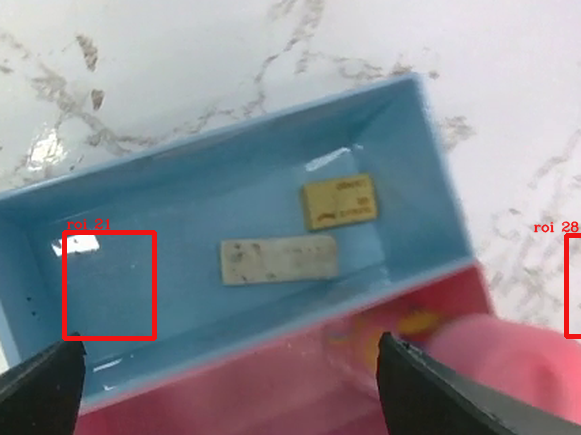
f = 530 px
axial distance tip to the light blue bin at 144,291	7.4 cm
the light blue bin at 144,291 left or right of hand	left
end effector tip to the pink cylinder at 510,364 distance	7.6 cm
